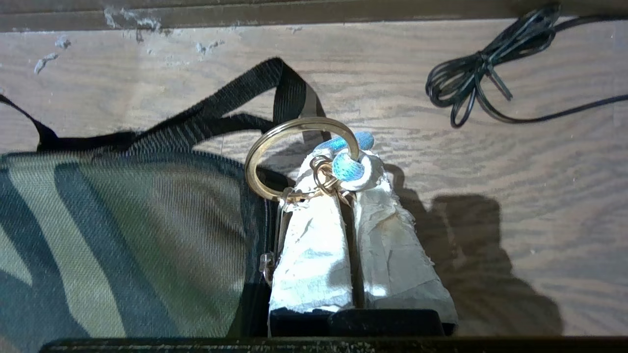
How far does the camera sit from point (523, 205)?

26.1 cm

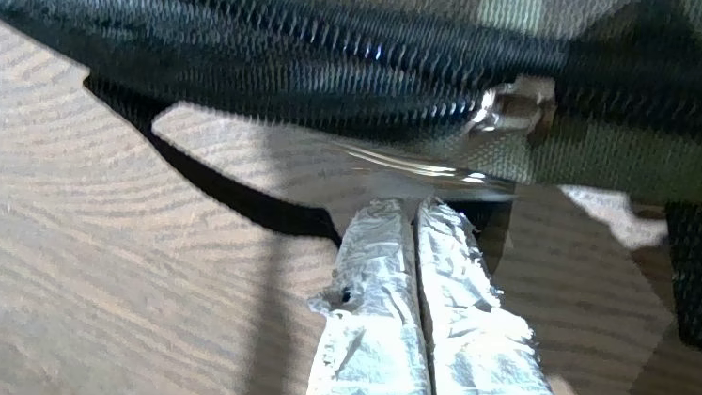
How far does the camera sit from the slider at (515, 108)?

9.8 cm

